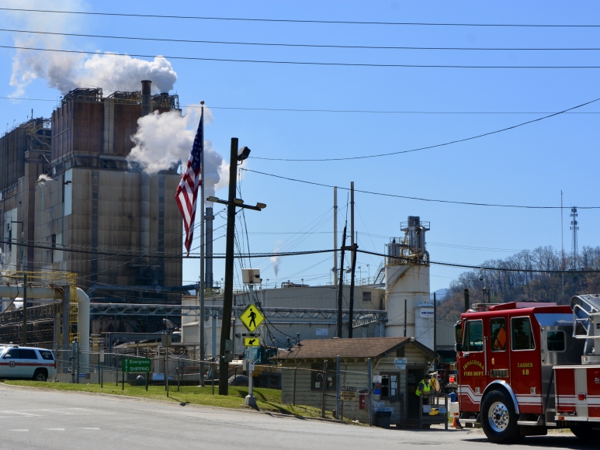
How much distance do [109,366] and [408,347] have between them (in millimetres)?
24826

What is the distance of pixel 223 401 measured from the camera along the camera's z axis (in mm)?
26198

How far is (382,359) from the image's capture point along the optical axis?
107 feet

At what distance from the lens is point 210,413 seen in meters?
22.9

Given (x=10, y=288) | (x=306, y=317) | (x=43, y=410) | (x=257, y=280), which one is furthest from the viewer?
(x=306, y=317)

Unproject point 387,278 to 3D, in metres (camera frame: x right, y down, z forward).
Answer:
(7.58, 4.66, 70.28)

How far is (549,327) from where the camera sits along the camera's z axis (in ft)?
54.6

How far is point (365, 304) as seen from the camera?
262ft

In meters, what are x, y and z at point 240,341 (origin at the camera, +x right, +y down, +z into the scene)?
(-5.40, 10.55, 73.52)

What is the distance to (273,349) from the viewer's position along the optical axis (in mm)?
56227

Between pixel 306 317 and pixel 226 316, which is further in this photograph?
pixel 306 317

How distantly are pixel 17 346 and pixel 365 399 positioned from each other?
57.7 ft

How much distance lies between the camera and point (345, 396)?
103 feet

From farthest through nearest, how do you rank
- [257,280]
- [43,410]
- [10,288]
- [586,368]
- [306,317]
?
[306,317] → [10,288] → [257,280] → [43,410] → [586,368]

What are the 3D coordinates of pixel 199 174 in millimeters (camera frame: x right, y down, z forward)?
(-4178, -2073, 33706)

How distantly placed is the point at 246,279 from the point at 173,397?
4.76 meters

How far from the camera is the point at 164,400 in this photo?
26.6m

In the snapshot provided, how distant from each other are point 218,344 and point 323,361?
4333 cm

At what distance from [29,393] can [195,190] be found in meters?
10.1

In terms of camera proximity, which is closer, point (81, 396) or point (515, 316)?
point (515, 316)

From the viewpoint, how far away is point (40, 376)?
37.6 meters

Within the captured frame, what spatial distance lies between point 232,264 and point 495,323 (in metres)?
12.6

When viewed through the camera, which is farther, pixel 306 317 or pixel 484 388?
pixel 306 317
